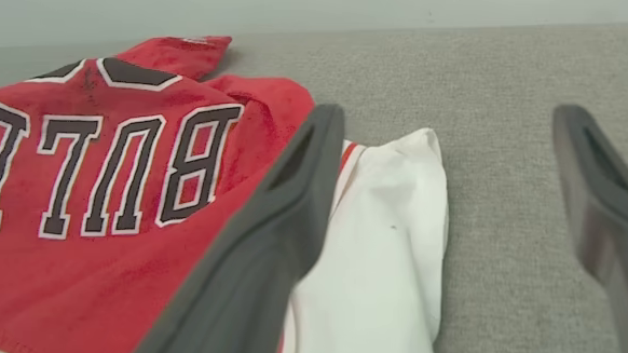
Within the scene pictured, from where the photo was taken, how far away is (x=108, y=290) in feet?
0.870

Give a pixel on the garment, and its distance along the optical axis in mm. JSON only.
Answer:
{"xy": [25, 246], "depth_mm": 298}

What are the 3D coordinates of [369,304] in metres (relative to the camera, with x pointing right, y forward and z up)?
(0.021, 0.209, -0.048)

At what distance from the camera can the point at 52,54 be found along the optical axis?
55.8 cm

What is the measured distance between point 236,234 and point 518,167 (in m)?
0.213

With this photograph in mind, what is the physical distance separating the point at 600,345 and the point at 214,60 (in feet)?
1.099

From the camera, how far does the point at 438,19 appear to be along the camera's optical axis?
59.9 cm

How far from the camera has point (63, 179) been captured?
0.990ft

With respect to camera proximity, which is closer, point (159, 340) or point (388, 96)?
point (159, 340)

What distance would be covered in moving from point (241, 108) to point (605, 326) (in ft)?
0.695

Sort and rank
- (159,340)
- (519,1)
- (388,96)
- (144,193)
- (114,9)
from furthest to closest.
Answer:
(114,9)
(519,1)
(388,96)
(144,193)
(159,340)

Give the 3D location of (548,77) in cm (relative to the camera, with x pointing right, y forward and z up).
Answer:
(15.4, 32.4, 6.4)

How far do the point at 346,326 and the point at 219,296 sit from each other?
0.140 meters

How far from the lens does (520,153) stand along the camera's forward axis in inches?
10.63

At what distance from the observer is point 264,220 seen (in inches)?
3.35

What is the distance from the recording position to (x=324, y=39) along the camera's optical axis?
18.06 inches

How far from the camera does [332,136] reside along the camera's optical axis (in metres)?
0.101

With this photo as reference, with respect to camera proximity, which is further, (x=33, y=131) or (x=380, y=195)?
(x=33, y=131)
